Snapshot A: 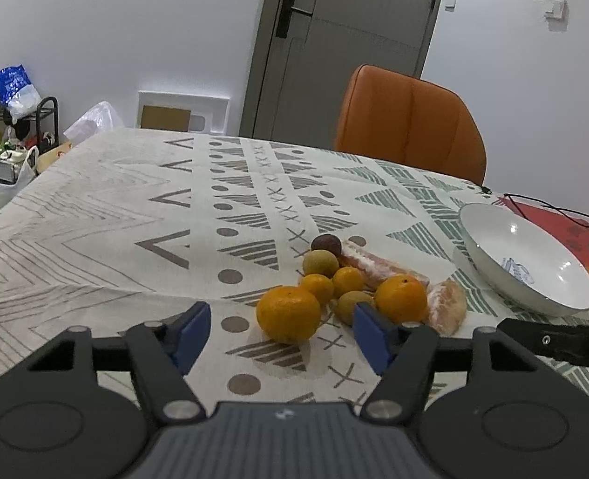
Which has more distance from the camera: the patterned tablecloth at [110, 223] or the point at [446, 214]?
The point at [446, 214]
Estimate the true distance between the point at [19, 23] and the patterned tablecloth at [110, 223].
Approximately 1814 mm
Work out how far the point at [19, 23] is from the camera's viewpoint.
Approximately 1079 mm
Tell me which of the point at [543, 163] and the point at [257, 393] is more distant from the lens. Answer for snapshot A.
The point at [543, 163]
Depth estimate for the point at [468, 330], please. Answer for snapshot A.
Approximately 257 mm
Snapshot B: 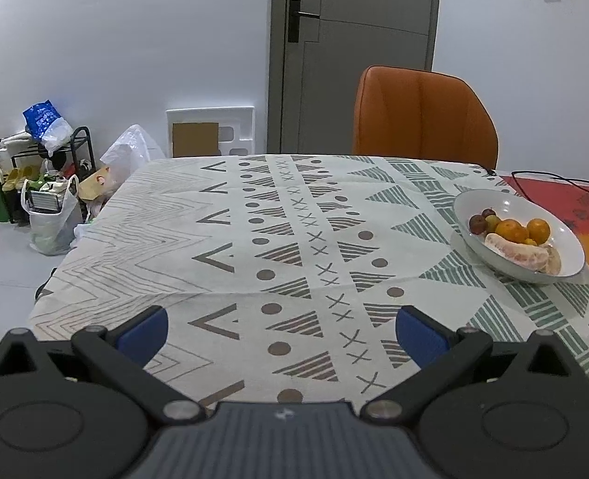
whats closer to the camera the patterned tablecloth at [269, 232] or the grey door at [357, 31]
The patterned tablecloth
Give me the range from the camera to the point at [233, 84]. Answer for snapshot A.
Approximately 1546 mm
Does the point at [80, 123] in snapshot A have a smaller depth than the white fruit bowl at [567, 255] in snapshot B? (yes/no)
No
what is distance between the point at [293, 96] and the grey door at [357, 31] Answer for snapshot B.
Approximately 482 mm
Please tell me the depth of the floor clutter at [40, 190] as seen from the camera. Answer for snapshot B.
Approximately 1360 mm
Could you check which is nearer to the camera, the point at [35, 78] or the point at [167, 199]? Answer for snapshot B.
The point at [167, 199]
